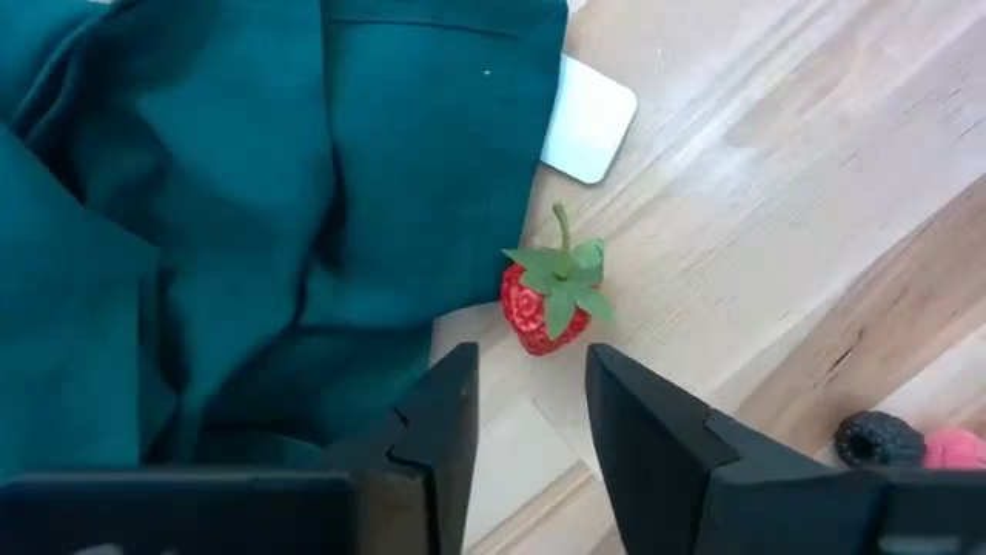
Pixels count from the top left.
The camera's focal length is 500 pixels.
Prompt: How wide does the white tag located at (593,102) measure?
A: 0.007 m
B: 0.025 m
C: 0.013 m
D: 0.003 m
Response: B

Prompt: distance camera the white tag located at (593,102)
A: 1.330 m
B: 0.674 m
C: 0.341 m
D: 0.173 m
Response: D

